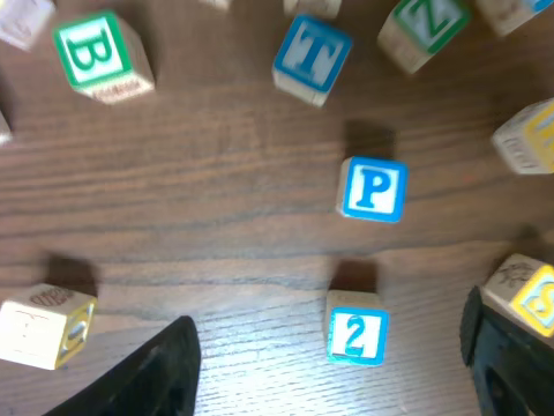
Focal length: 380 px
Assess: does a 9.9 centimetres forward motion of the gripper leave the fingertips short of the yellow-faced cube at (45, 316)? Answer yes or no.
No

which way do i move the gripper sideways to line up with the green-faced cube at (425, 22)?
right

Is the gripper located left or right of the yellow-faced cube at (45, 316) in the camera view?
right

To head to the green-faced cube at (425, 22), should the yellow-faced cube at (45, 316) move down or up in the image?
up

